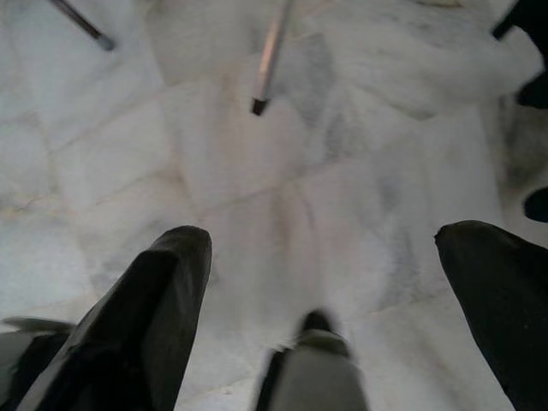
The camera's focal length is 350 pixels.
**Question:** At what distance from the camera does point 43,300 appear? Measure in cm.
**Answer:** Approx. 70.5 cm

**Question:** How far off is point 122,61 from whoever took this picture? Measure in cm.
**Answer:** Approx. 73.7 cm

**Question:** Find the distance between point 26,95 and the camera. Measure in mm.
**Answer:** Approx. 753 mm

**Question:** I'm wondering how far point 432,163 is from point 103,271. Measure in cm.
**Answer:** Approx. 70.0 cm

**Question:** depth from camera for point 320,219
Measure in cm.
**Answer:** Approx. 68.2 cm

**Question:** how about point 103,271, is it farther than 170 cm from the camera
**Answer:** No

